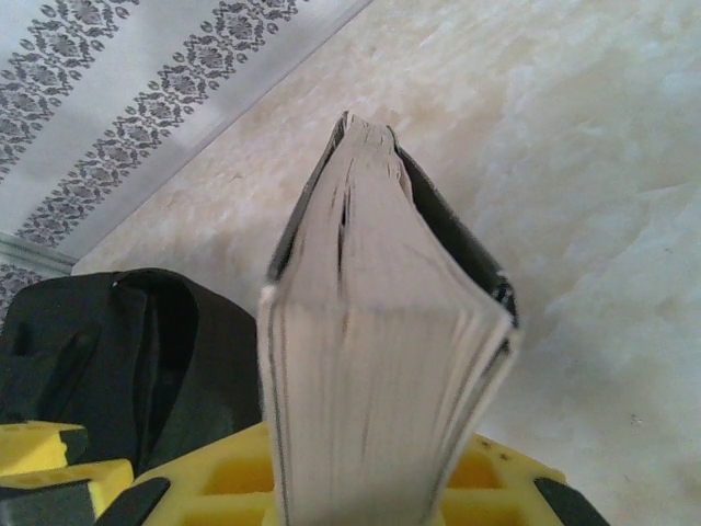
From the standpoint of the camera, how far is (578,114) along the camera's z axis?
28.4cm

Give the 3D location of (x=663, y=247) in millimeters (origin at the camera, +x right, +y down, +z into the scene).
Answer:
(165, -11, 225)

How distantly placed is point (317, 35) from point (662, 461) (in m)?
0.566

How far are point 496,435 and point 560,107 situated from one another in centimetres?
22.0

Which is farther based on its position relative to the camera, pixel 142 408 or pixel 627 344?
pixel 142 408

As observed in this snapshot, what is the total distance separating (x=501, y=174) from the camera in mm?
304

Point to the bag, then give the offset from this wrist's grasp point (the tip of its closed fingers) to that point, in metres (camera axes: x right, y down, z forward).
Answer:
(131, 351), offset (-0.197, 0.040, 0.291)

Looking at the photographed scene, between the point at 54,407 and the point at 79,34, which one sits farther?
the point at 79,34

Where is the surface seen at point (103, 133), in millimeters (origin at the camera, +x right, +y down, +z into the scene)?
(-375, -204, 647)

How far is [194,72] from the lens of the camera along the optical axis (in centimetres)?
58.6

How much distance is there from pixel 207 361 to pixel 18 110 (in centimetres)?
54.8

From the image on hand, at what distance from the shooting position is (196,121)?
25.58 inches

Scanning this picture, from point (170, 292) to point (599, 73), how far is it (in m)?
0.387

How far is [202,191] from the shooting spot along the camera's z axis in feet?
1.977

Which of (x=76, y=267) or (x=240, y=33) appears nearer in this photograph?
(x=240, y=33)

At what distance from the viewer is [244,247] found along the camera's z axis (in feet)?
1.577

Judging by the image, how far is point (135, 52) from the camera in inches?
21.76

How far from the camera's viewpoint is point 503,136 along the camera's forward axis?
315 millimetres
